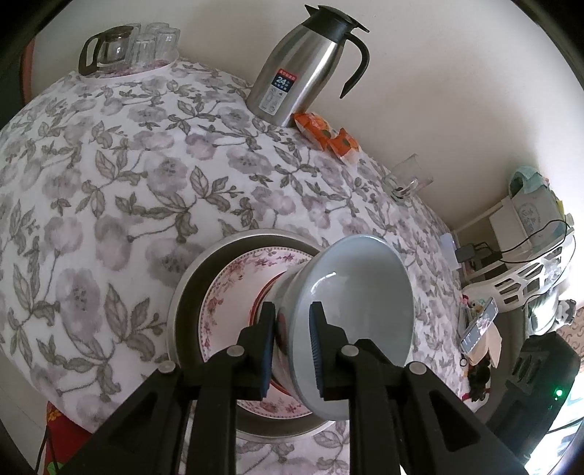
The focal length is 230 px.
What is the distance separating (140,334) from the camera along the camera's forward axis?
0.172 m

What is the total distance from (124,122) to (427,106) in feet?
2.199

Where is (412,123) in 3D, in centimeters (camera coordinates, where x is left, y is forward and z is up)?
(-32.8, 46.9, 34.6)

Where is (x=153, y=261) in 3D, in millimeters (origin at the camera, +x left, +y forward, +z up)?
(147, 206, -11)

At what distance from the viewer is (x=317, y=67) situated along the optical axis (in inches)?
11.81

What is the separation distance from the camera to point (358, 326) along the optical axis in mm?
162

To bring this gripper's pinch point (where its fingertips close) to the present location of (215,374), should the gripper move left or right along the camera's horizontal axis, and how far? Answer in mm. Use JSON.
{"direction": "left", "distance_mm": 25}

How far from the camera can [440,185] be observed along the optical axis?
1.959 feet

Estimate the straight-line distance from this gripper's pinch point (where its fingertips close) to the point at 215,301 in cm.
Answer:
10.1

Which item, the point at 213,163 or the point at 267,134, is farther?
the point at 267,134

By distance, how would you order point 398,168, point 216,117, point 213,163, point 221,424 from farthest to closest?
point 398,168 → point 216,117 → point 213,163 → point 221,424

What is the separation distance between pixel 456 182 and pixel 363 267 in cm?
69.1

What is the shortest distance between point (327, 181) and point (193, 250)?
0.899ft

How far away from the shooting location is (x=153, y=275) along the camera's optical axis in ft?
0.662

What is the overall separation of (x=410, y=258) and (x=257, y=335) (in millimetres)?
447

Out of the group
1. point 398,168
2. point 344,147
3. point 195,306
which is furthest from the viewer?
point 398,168

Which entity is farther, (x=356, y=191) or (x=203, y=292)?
(x=356, y=191)

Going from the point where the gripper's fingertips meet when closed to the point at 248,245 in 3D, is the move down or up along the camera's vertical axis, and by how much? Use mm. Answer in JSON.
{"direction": "up", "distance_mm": 41}

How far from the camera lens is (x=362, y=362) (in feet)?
0.230

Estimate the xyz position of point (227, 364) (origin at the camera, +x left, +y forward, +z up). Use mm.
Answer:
(22, 70, -40)

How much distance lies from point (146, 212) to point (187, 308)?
13.0 centimetres

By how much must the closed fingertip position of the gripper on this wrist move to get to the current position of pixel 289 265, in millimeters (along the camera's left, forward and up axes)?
(2, 129, 19)

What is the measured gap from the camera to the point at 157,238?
21.7 centimetres

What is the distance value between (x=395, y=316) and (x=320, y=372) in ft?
0.354

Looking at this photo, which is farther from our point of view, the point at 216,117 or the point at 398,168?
the point at 398,168

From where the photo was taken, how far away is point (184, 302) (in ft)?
0.590

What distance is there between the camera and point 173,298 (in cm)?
17.6
